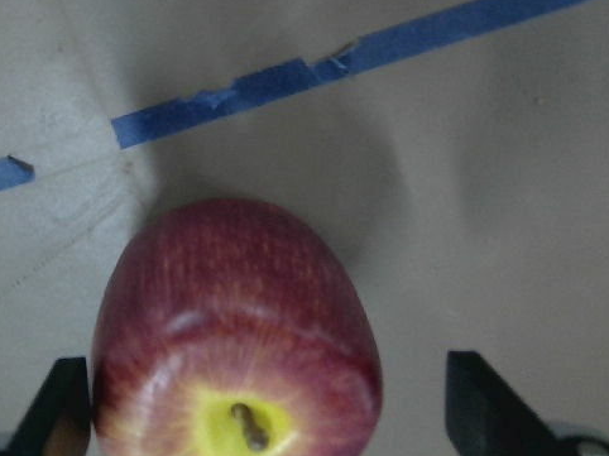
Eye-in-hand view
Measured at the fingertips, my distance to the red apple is four centimetres.
